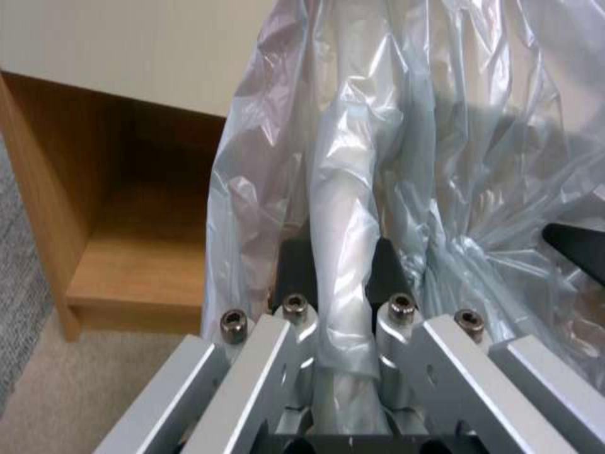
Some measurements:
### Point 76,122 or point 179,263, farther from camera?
Point 179,263

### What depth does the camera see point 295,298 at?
0.100 metres

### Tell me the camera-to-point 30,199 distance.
0.296 metres

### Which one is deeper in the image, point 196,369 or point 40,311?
Point 40,311

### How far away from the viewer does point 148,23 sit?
0.232 metres

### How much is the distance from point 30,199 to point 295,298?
0.329 metres

